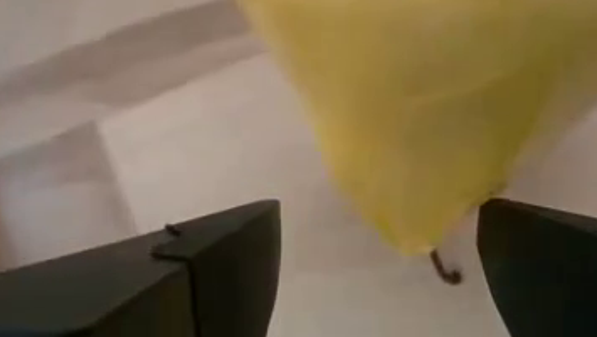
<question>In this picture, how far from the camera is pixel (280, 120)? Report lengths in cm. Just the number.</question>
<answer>13.7</answer>
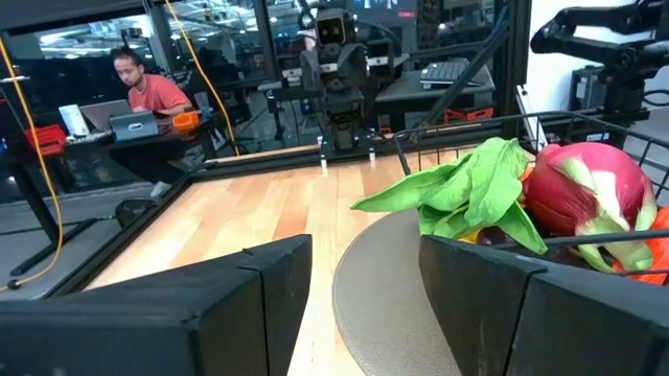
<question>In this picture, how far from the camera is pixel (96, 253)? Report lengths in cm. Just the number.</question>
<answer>49.7</answer>
